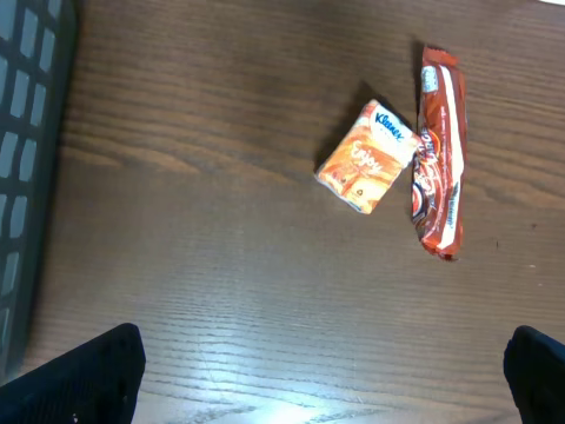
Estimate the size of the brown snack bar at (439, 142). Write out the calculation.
True span ≈ 16.7 cm
Edges: (435, 253), (444, 51)
Apparent span = √((444 − 435)² + (253 − 51)²) = 202 px
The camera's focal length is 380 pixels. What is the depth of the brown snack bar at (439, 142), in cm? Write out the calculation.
Depth = focal length × true span / apparent span = 380 × 16.7 / 202 = 31.4 cm
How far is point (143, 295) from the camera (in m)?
0.295
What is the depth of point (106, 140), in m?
0.294
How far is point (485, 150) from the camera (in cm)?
33.1
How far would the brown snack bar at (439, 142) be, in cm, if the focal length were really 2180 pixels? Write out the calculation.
Depth = focal length × true span / apparent span = 2180 × 16.7 / 202 = 180.2 cm
